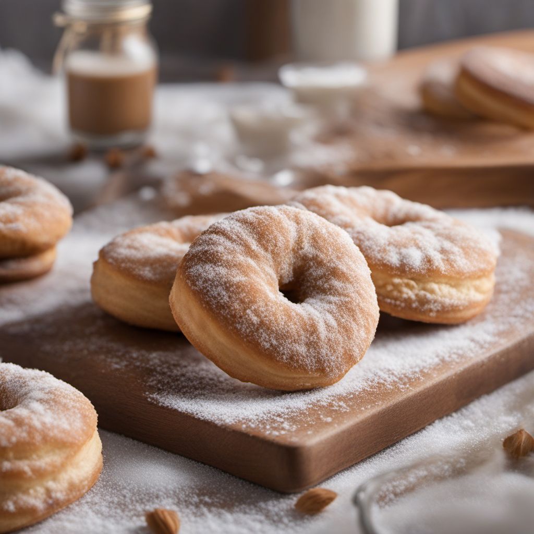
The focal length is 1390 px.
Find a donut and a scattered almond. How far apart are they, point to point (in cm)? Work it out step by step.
Donut: pixel (276, 298), depth ≈ 57.4 cm
Scattered almond: pixel (315, 500), depth ≈ 53.8 cm
Difference in the image plane ≈ 7.9 cm
Depth difference = 57.4 - 53.8 = 3.6 cm
Distance = √(difference in the image plane² + depth difference²) = √(7.9² + 3.6²) = 8.7 cm
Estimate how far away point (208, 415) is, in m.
0.566
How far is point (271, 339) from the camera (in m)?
0.562
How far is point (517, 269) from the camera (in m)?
0.720
